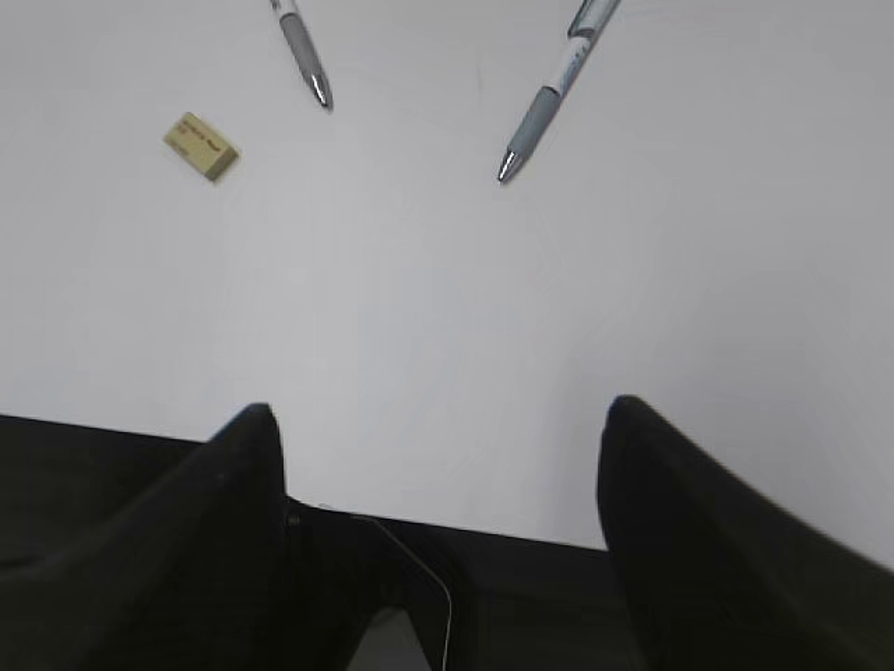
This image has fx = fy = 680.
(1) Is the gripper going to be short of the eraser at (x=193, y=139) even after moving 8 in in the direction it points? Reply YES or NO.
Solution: YES
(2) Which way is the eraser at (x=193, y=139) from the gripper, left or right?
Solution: Left, I think.
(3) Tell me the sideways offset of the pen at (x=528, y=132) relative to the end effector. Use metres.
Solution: It's 0.049 m right.
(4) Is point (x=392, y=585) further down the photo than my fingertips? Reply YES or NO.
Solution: YES.
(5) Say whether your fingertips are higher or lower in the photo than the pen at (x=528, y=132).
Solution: The fingertips are lower in the photo.
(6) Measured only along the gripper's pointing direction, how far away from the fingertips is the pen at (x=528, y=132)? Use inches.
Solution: About 10.2 in, forward only.
